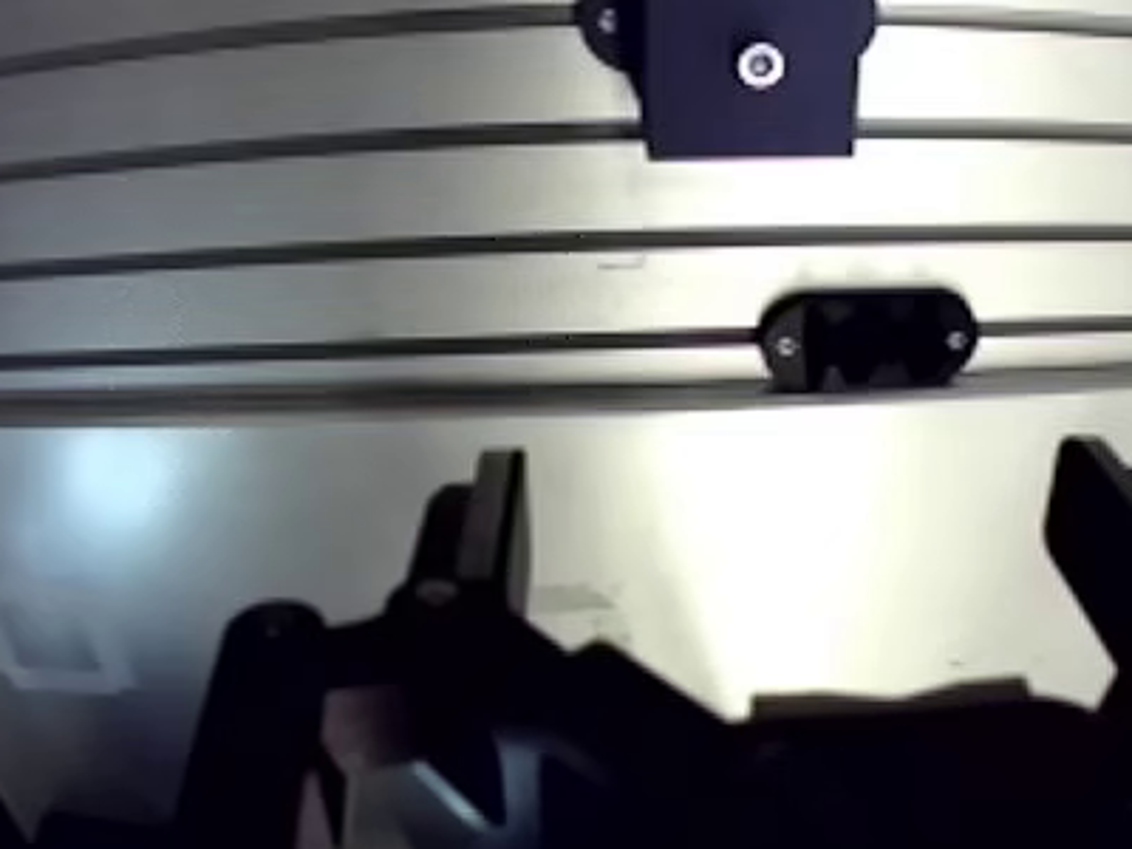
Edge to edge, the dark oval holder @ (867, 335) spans 4.7 cm.
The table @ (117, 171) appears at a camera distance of 44.2 cm.
